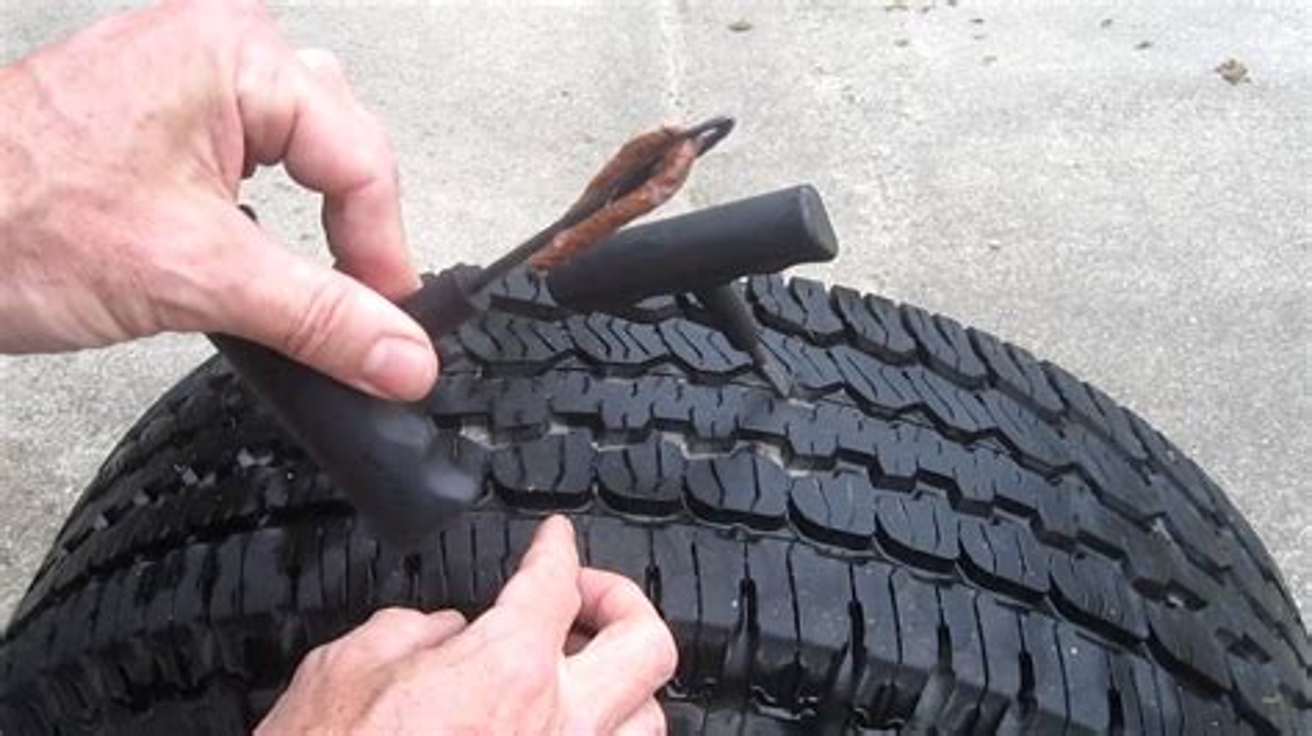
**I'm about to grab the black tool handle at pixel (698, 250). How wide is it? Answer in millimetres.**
24 millimetres

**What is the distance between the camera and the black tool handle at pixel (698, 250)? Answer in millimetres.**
869 millimetres

